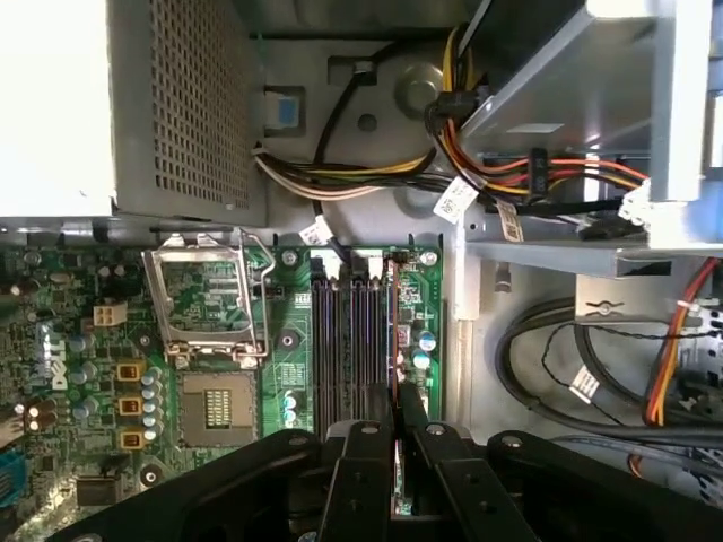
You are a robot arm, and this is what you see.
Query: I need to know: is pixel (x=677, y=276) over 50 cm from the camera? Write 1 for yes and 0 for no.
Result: 0
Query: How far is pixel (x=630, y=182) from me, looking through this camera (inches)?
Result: 8 in
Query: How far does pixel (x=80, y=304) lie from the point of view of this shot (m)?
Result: 0.23 m
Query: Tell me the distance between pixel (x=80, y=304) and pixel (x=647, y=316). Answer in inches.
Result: 11 in
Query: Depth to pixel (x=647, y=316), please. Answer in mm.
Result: 193 mm
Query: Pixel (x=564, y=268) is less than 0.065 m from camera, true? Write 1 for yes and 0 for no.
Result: 0
